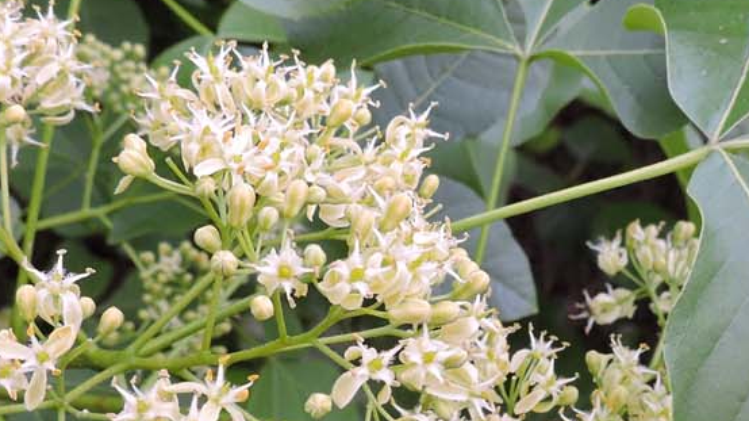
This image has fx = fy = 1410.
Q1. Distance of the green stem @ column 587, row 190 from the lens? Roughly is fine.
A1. Maybe 22cm.

